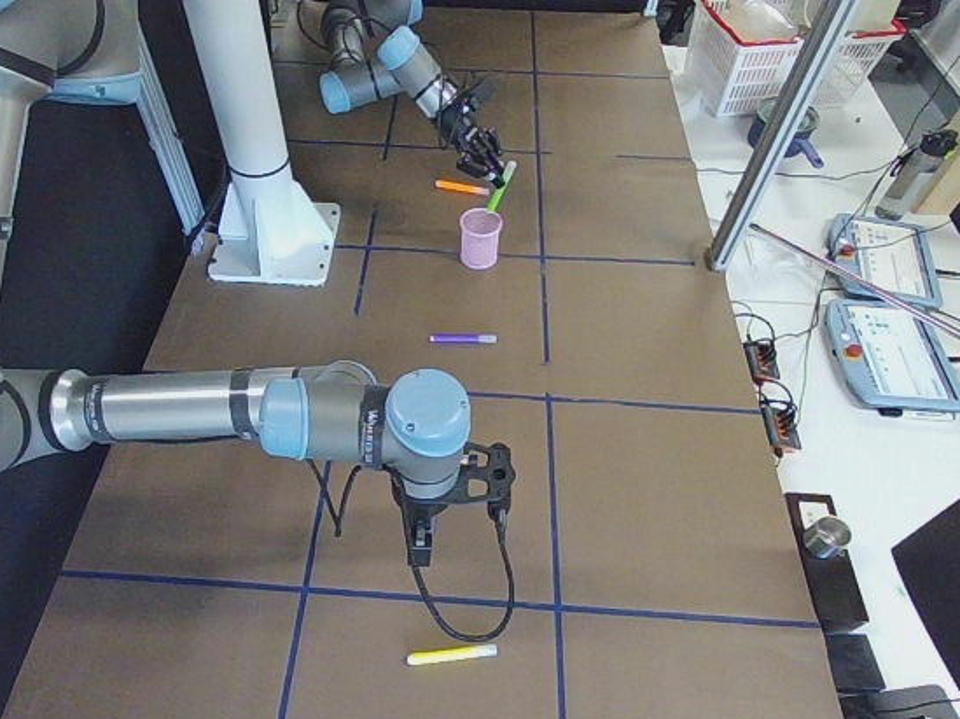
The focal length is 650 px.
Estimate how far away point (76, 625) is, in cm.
99.0
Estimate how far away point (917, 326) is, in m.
1.453
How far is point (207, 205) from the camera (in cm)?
141.2
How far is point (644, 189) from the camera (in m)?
1.614
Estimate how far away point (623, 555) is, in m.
1.057
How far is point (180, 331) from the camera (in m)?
1.336
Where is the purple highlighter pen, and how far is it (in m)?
(434, 338), 1.320 m
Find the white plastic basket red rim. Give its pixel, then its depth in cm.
(742, 55), 180.7 cm
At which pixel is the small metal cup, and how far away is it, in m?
(827, 536), 1.091 m
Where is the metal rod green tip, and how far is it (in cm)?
(903, 303), 146.6 cm
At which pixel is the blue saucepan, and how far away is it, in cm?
(766, 111), 120.6 cm
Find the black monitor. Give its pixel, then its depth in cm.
(945, 562), 90.5 cm
